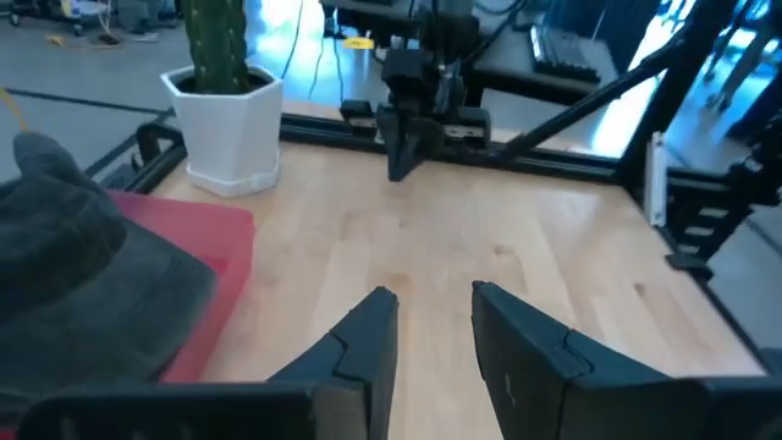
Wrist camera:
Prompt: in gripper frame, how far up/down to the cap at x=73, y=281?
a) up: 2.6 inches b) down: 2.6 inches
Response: b

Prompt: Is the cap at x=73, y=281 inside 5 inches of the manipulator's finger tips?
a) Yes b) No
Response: b

